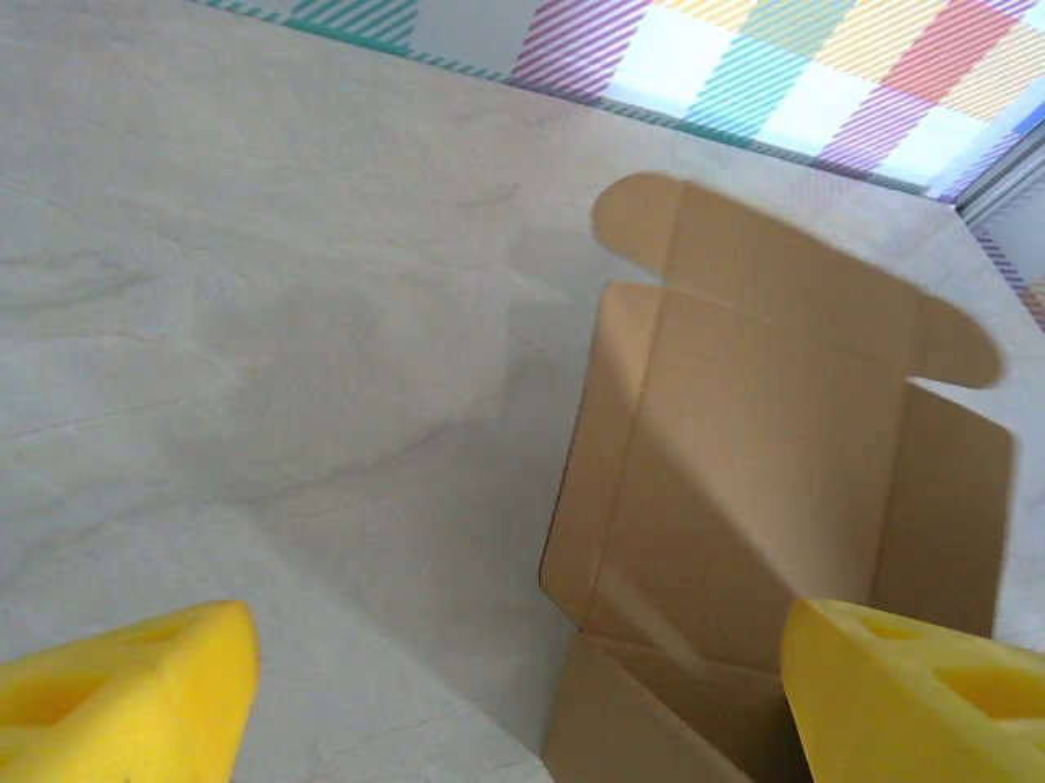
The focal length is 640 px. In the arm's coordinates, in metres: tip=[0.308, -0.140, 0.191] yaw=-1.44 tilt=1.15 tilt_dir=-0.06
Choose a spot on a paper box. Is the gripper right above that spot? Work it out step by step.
Paper box: at (769, 473)
Where the gripper would land: (321, 776)
Offset right in the image ≈ 0.165 m
Offset up in the image ≈ 0.117 m
Image right, in the arm's axes = (cos(yaw), sin(yaw)) = (cos(-1.44), sin(-1.44)) = (0.130, -0.991)
Image up, in the arm's axes = (-sin(yaw), cos(yaw)) = (0.991, 0.130)
Move = offset right × image right + offset up × image up = 0.165 × (0.130, -0.991) + 0.117 × (0.991, 0.130) = (0.137, -0.148) m
Goal = tip + move = (0.308, -0.140) + (0.137, -0.148) = (0.445, -0.288) m
Distance to move = √(0.137² + (-0.148)²) = 0.202 m
Lined up (within 0.02 m)? 0.202 ≥ 0.02, so no
